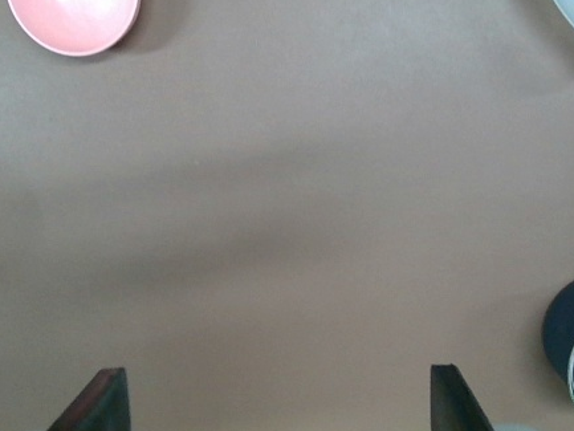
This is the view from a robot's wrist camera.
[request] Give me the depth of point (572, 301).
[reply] 57.8cm from the camera.
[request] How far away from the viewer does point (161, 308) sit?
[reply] Point (161, 308) sits about 66.1cm away.
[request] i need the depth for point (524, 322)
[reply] It's 62.3cm away.
